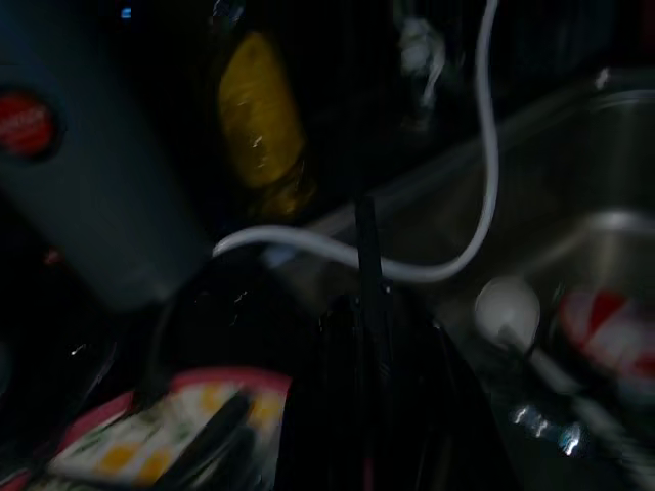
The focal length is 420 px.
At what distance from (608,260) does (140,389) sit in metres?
0.596

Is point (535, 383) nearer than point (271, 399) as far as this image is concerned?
No

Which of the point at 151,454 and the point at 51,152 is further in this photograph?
the point at 51,152

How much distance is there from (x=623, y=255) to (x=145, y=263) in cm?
59.4

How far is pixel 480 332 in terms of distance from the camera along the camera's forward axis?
50.8 cm

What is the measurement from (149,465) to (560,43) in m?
0.653

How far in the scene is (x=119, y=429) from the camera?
222 millimetres

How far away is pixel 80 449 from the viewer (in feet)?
0.716

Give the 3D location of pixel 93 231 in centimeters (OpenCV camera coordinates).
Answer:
(-17.5, -0.6, 30.1)

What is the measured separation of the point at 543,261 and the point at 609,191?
130mm

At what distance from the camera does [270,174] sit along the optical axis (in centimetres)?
42.9

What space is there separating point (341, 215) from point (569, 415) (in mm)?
301

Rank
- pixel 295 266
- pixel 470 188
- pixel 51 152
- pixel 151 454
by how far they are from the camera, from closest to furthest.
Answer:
1. pixel 151 454
2. pixel 51 152
3. pixel 295 266
4. pixel 470 188

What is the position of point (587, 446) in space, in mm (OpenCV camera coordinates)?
(236, 193, 391)

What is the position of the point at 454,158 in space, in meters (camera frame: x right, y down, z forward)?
(0.138, -0.096, 0.487)

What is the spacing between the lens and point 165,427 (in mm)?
215

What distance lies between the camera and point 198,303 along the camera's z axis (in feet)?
1.073

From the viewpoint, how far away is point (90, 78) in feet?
0.898

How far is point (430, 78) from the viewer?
44.6 cm

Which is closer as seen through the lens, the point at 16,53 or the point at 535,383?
the point at 16,53

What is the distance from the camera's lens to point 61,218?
11.39 inches

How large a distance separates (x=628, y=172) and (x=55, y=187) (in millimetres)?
646

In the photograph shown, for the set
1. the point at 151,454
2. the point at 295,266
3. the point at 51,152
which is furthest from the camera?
the point at 295,266
